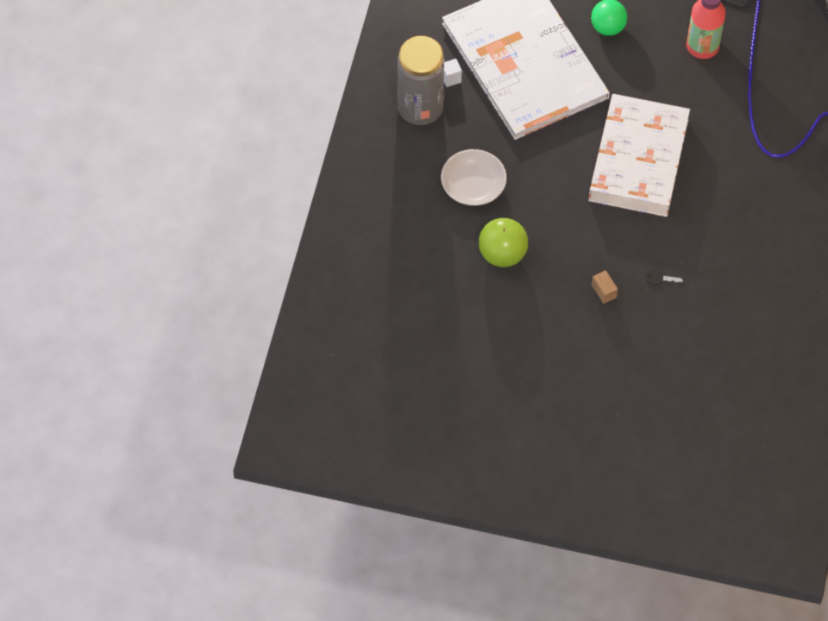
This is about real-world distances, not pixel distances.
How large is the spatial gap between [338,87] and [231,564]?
3.267 feet

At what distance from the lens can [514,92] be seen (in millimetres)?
4143

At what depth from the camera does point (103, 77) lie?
5038 mm

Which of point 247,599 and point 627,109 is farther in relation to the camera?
point 247,599

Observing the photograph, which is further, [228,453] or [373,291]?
[228,453]

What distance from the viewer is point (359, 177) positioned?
4.089 metres

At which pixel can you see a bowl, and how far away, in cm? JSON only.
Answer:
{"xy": [473, 177], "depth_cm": 408.5}

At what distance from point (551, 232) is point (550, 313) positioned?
0.141m

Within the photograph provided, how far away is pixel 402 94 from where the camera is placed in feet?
13.374

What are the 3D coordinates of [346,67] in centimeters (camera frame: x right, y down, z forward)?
(-12.9, -46.4, 505.1)

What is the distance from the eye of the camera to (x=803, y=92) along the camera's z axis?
13.670ft

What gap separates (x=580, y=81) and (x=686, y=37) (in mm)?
199

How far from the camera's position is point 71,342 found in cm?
476.7

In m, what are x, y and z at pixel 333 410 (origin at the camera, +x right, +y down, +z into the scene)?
(-0.119, 0.148, 3.898)

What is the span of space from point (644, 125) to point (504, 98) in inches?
8.81

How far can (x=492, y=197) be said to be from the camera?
4.056 m

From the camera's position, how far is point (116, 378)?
186.35 inches

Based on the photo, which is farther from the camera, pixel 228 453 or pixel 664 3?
pixel 228 453

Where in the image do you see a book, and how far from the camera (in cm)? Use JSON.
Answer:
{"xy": [639, 155], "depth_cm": 407.0}
